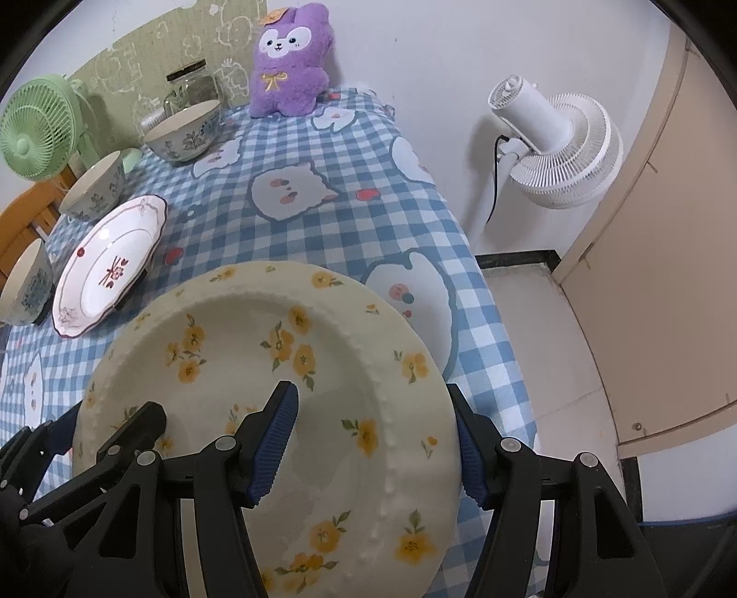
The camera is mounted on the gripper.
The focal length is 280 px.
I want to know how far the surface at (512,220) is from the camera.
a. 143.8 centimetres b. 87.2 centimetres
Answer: b. 87.2 centimetres
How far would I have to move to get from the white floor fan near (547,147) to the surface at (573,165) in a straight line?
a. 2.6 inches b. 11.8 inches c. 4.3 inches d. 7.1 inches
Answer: a. 2.6 inches
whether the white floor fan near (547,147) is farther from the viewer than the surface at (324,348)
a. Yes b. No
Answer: a. Yes
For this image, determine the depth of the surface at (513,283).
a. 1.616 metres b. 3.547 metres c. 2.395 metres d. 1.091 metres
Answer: d. 1.091 metres
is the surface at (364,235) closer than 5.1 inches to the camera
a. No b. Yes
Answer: a. No
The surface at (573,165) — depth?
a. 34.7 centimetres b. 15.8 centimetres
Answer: a. 34.7 centimetres
